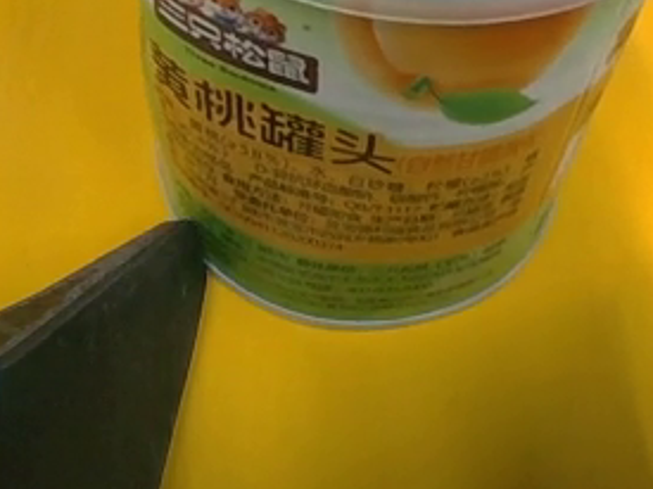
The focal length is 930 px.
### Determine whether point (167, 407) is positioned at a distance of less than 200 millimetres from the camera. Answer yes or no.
yes

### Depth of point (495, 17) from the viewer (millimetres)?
87 millimetres

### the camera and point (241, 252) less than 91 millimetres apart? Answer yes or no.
no

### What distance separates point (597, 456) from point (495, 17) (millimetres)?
86 millimetres

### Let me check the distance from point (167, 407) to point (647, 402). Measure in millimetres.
75 millimetres

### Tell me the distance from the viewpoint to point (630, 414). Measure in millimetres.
150 millimetres

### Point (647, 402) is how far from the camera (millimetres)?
151 millimetres

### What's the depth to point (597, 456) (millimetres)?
147 millimetres

